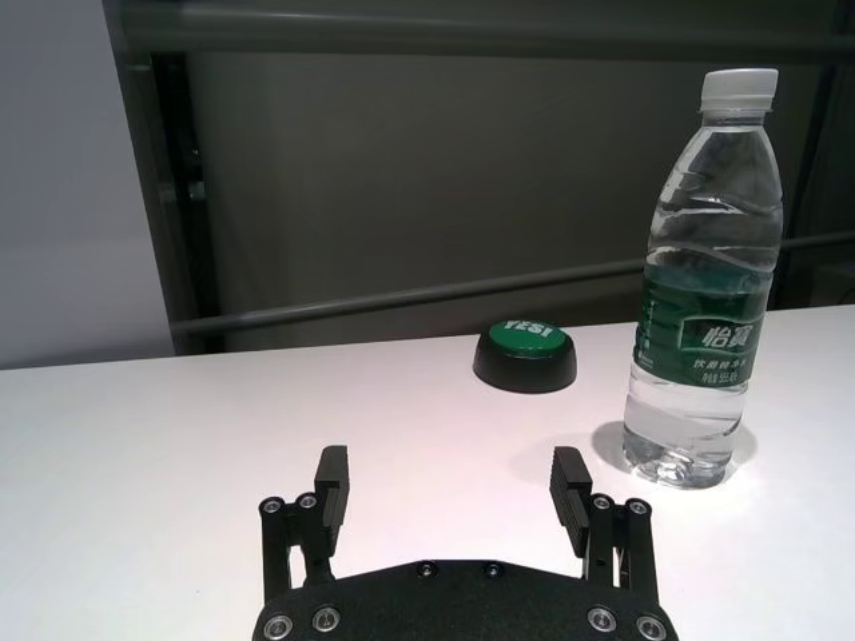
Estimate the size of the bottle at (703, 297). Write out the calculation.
True size ≈ 22.1 cm
Edges: (666, 484), (749, 70)
Size in pixels = √((749 − 666)² + (484 − 70)²) = 422 px
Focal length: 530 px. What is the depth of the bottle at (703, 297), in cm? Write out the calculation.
Depth = focal length × true size ÷ size in pixels = 530 × 22.1 ÷ 422 = 27.8 cm
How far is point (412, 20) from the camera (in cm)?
62.3
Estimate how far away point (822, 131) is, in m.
1.130
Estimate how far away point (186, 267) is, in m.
0.801
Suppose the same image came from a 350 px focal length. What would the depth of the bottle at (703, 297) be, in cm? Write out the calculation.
Depth = focal length × true size ÷ size in pixels = 350 × 22.1 ÷ 422 = 18.3 cm
